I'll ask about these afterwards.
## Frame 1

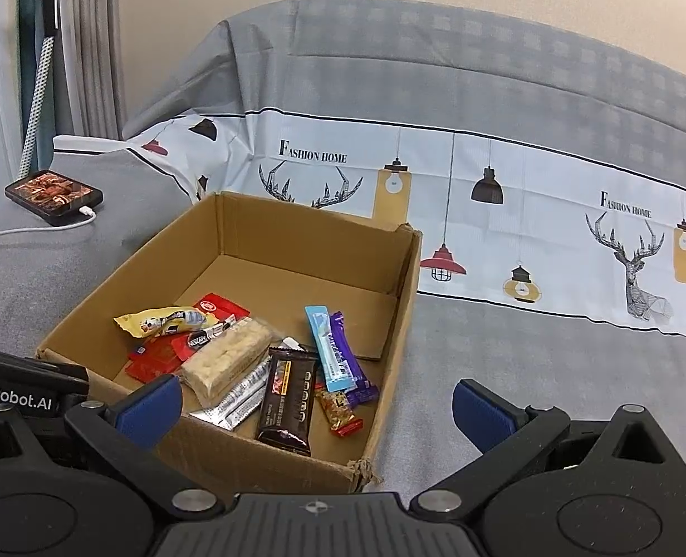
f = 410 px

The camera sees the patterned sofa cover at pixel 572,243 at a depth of 65.7 cm.
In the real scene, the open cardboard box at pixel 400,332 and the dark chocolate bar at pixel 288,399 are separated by 12.1 cm, point to point.
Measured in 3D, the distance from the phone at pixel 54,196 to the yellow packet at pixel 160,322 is 22.4 cm.
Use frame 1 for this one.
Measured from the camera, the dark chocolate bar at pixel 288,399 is 37.4 cm away.
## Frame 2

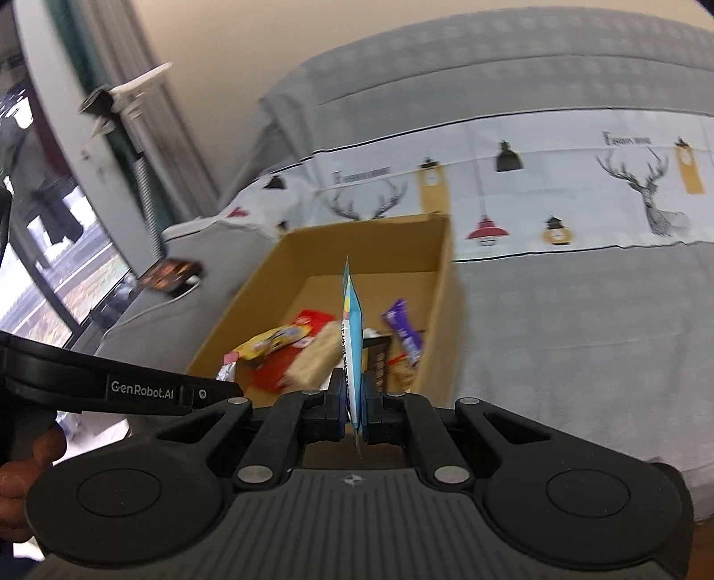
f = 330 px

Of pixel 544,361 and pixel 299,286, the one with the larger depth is pixel 299,286.
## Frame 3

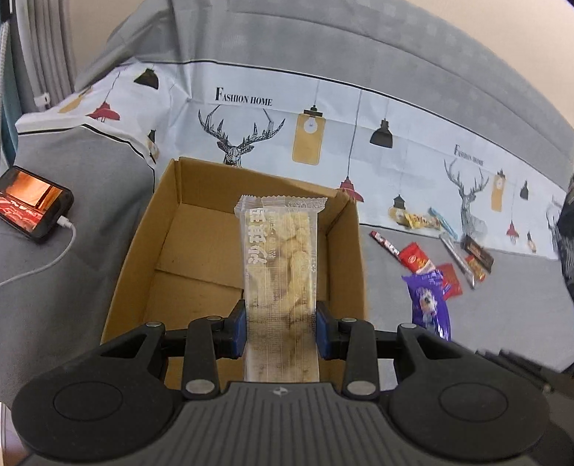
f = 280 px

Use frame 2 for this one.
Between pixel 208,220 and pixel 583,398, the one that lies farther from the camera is pixel 208,220.
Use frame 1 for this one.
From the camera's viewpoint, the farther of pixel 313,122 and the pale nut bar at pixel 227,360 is pixel 313,122.
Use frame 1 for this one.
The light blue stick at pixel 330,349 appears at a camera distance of 42.3 cm.
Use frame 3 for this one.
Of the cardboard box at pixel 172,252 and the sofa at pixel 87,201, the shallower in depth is the sofa.
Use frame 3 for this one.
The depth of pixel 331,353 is 9.9 cm.
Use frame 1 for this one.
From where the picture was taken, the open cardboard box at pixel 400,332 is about 34.7 cm away.
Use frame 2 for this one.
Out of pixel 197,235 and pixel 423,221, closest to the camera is pixel 423,221.
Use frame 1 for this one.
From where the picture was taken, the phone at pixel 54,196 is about 41.3 cm away.
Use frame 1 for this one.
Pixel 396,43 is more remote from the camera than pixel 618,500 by 63.1 cm.
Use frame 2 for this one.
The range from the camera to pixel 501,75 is 52.7 cm.
